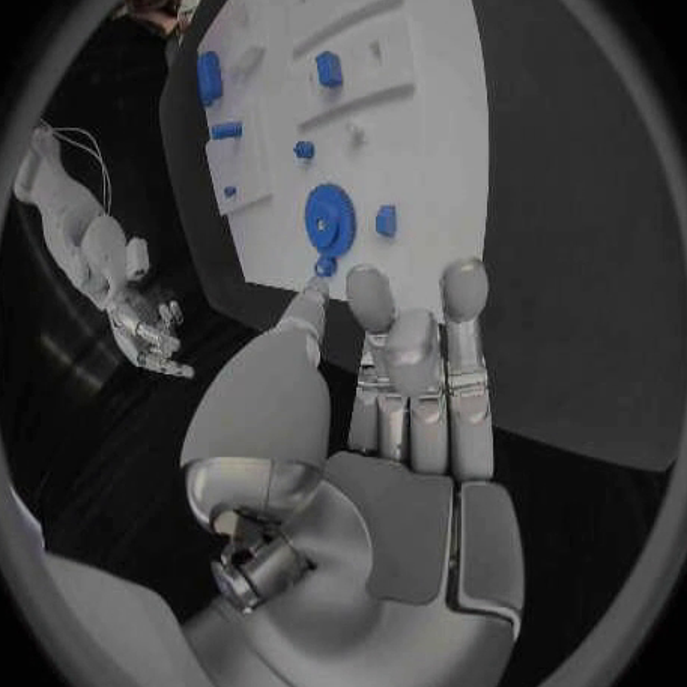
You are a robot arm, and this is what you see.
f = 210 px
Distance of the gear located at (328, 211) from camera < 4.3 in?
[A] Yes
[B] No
B
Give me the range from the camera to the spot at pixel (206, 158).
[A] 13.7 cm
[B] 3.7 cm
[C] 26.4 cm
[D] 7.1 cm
C
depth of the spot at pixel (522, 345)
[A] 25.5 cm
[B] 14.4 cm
B
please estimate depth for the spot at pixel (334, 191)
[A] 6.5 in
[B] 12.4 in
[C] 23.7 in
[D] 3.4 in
A
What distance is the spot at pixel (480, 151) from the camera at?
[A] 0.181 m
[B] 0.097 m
B
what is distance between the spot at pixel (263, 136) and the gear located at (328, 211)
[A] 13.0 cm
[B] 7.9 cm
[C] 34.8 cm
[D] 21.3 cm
A
